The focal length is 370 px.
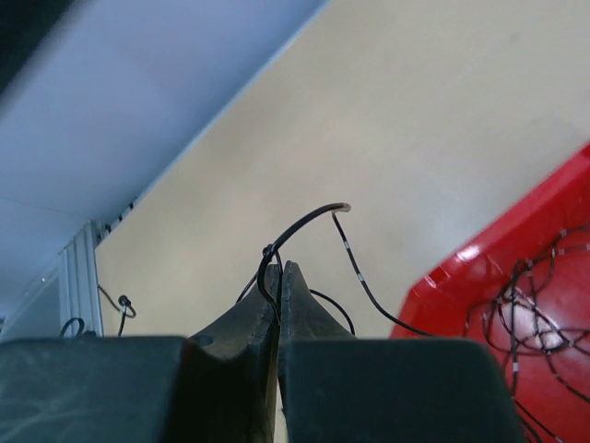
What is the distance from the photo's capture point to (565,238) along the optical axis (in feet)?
0.720

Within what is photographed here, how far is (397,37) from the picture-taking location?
13.90 inches

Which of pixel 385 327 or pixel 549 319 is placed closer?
pixel 549 319

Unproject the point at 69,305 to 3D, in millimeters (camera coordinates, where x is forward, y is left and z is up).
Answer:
(534, 336, -121)

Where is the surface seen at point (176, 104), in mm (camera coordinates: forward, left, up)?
(506, 167, 166)

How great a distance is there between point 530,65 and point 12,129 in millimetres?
558

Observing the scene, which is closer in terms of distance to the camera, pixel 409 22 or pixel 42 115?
pixel 409 22

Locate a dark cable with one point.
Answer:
(308,218)

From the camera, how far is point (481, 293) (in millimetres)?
224

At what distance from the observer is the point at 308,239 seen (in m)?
0.336

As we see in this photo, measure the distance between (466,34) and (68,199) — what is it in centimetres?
56.9

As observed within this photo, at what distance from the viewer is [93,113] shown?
472 mm

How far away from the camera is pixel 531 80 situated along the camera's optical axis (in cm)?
26.6

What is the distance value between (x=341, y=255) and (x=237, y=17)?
335 mm

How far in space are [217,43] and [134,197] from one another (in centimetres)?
28.4

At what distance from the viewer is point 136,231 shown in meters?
0.511

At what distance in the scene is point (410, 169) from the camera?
0.983 feet

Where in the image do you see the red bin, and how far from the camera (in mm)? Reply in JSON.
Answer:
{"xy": [442, 295], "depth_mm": 196}

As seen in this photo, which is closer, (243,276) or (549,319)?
(549,319)
